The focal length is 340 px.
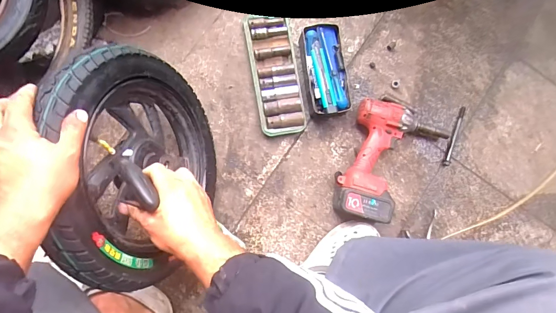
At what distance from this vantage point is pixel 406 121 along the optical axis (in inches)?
28.18

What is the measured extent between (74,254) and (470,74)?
0.844 meters

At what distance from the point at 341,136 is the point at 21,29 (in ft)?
2.024

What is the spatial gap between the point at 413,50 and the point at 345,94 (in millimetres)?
214

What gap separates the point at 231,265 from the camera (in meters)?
0.372

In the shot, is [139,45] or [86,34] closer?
[86,34]

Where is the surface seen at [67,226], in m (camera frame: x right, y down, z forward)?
(-0.241, 0.081, 0.395)

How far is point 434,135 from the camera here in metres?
0.741

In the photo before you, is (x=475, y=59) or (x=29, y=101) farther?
(x=475, y=59)

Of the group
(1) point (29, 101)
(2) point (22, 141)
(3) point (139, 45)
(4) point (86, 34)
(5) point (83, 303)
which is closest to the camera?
(2) point (22, 141)

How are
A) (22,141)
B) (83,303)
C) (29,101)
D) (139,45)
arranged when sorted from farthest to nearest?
1. (139,45)
2. (83,303)
3. (29,101)
4. (22,141)

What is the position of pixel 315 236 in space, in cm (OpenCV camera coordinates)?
(8.1, 17.0, 73.5)

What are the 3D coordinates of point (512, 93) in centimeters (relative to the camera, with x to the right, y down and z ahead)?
(54.7, -14.7, 80.4)

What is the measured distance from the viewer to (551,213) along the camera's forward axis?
2.509ft

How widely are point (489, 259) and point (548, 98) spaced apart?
0.665 metres

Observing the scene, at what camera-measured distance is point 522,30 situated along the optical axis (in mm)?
795

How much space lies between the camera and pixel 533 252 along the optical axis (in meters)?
0.312

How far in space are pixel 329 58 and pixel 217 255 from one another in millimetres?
499

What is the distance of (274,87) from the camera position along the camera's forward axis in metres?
0.736

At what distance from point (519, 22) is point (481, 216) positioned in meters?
0.448

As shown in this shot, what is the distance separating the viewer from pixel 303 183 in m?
0.746

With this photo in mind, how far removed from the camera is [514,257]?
0.321 meters

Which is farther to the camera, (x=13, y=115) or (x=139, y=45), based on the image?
(x=139, y=45)
